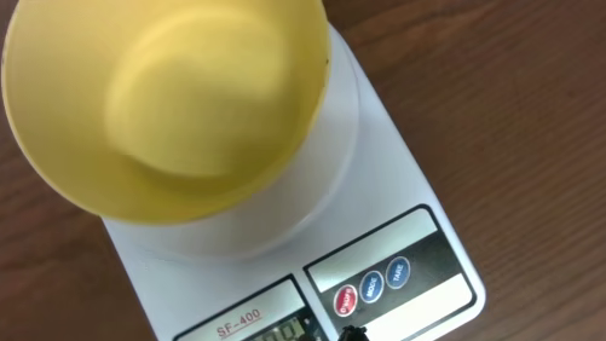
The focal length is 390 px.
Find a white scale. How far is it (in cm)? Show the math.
Position in the image: (335, 253)
Edges: (148, 316), (417, 166)
Apparent span = sqrt((417 - 148)^2 + (316 - 166)^2) = 308 px
Physical span ≈ 15.0 cm
Distance = focal length * physical span / apparent span = 390 * 15.0 / 308 = 19.0 cm
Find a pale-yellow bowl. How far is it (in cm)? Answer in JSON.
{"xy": [163, 90], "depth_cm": 18.1}
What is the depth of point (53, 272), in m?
0.217
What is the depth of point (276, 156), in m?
0.167
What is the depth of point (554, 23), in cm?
22.1
